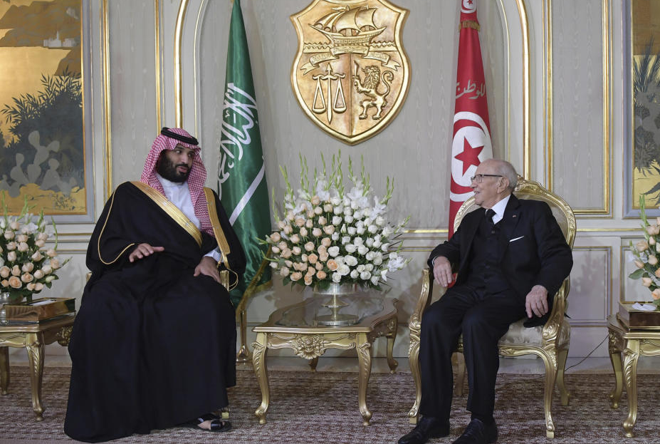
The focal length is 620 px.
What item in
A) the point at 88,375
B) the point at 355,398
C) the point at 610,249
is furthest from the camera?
the point at 610,249

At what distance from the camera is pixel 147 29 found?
5.42m

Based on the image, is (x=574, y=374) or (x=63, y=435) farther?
(x=574, y=374)

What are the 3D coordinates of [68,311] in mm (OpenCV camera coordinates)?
(-1712, 583, 4061)

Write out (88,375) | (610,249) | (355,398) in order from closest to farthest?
(88,375) → (355,398) → (610,249)

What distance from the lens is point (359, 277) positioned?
379cm

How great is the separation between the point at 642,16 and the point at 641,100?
2.24 ft

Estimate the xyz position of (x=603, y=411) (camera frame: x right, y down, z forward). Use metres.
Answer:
(1.62, 1.12, 3.66)

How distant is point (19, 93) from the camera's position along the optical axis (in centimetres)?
556

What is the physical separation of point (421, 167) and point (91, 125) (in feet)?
9.54

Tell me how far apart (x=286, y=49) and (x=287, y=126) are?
66 centimetres

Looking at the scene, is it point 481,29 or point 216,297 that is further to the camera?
point 481,29

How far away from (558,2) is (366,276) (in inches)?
119

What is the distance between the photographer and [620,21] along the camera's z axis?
5030 millimetres

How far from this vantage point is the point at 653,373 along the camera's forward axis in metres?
4.54

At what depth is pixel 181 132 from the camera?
407 cm

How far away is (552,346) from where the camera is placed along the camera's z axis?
3285 millimetres

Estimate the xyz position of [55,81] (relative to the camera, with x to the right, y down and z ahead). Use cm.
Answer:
(-242, -124, 549)

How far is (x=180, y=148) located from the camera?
4026 millimetres

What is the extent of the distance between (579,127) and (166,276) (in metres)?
3.47

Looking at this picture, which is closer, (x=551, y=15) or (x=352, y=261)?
(x=352, y=261)

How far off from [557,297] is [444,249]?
0.73 m

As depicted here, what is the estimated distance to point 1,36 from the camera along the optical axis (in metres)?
5.58
